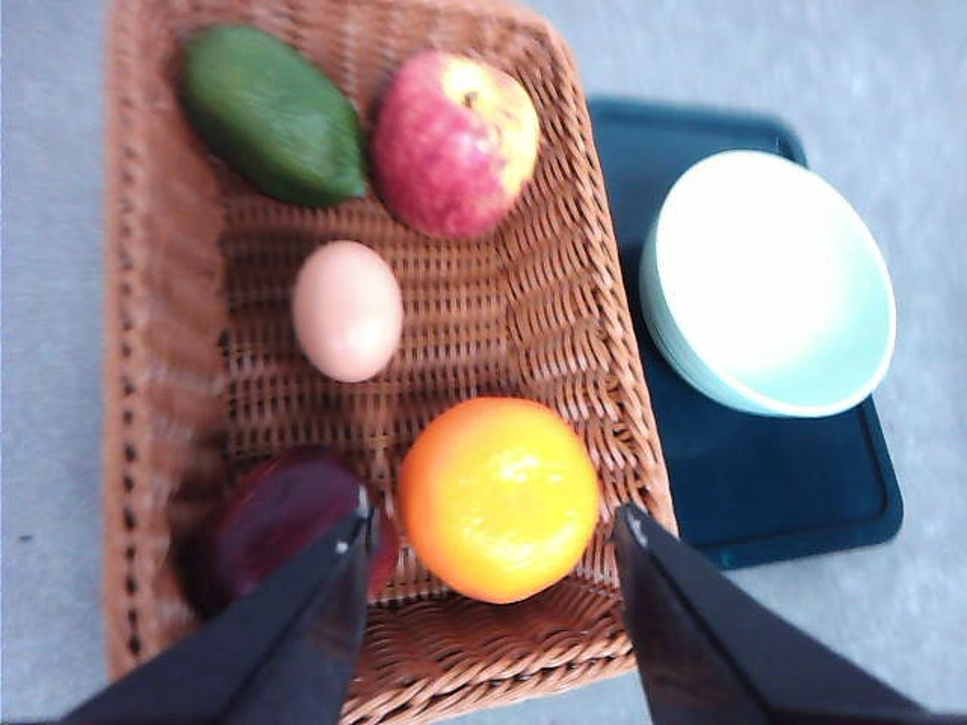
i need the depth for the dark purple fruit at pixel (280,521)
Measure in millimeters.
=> The camera is 218 mm from the dark purple fruit at pixel (280,521).
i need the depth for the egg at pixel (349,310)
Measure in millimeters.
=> The camera is 268 mm from the egg at pixel (349,310).
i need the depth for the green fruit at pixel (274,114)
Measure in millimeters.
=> The camera is 269 mm from the green fruit at pixel (274,114).
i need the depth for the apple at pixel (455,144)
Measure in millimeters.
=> The camera is 272 mm from the apple at pixel (455,144).
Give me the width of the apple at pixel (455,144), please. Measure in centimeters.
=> Just about 6.9 cm.
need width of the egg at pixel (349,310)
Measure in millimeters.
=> Around 44 mm, I'd say.
